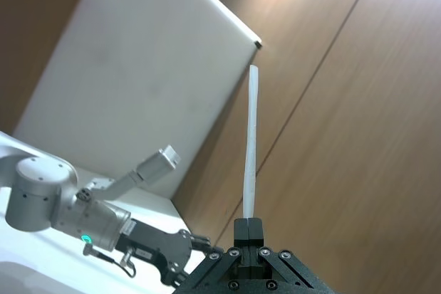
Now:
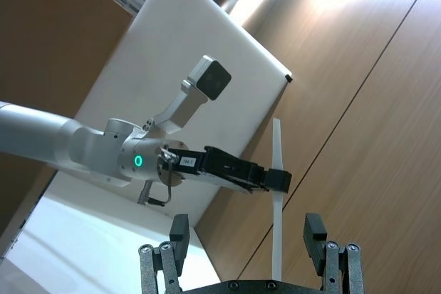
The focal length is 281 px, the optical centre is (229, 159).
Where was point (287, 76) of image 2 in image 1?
[256, 43]
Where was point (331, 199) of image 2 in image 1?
[302, 161]
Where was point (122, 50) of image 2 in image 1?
[81, 17]
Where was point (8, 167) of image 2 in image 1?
out of view
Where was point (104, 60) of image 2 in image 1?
[62, 28]
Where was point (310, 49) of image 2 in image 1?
[279, 14]
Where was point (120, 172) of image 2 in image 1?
moved
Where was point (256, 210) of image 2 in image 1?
[231, 177]
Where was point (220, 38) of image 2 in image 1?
[186, 2]
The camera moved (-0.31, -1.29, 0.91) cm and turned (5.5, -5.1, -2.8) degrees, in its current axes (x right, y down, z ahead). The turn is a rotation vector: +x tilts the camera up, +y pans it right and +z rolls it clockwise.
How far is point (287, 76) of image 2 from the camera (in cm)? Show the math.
In image 1: (256, 43)
Lens distortion: small
With the camera's turn undone = (256, 43) rotated by (-5.5, 5.1, 2.8) degrees = (285, 74)
Parallax in x = 285 - 287 = -2 px, too small to triangulate
Depth ≈ 96.6 cm
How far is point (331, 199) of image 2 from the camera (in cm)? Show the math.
In image 1: (302, 161)
Lens distortion: small
With the camera's turn undone = (302, 161) rotated by (-5.5, 5.1, 2.8) degrees = (329, 193)
Parallax in y = 193 - 199 = -6 px, too small to triangulate
Depth ≈ 61.1 cm
